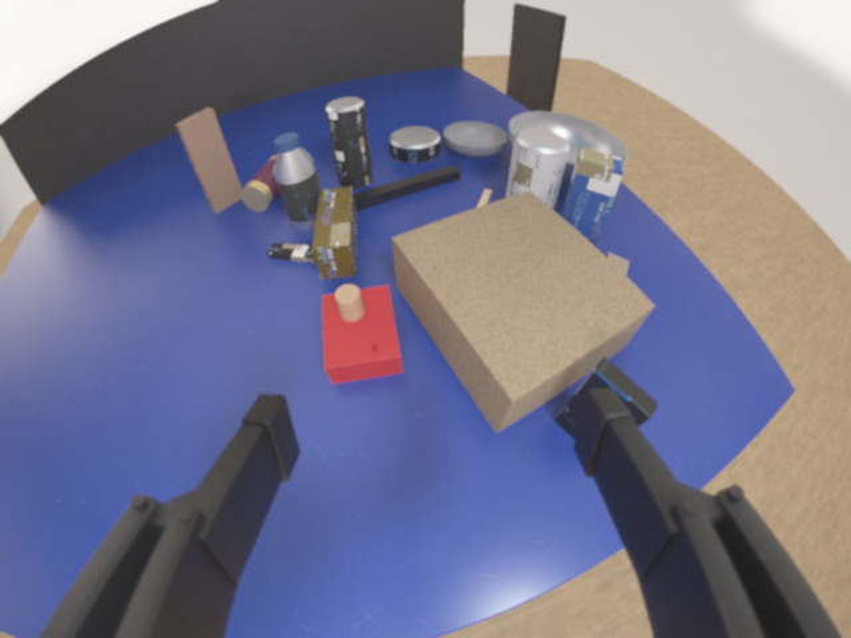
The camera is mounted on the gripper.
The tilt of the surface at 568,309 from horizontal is 0 deg.
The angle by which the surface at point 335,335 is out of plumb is 90 deg.
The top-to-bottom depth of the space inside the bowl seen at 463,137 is 0.030 m.
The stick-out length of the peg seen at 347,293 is 0.027 m.
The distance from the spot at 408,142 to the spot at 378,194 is 0.129 m.
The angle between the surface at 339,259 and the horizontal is 90 deg.
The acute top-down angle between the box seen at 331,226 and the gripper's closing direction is 83 deg.
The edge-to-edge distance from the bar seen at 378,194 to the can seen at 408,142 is 0.049 m.
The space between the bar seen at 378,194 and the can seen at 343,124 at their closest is 0.028 m.
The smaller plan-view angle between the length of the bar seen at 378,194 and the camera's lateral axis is 27 deg.
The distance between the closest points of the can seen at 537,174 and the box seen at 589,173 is 0.011 m.
